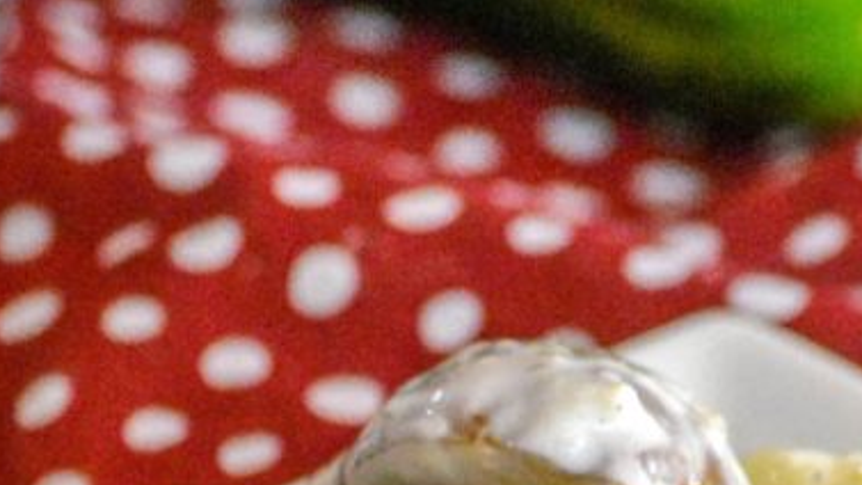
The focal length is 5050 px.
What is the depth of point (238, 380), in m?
0.617
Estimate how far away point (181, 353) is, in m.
0.618
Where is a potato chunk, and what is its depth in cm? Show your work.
Location: (538, 449)
Opposite edges: (350, 449), (732, 454)
Apparent size = sqrt((732 - 350)**2 + (454 - 449)**2) = 382 px
Physical size ~ 3.7 cm
Depth = focal length * physical size / apparent size = 5050 * 3.7 / 382 = 48.9 cm
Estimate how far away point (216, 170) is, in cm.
64.0
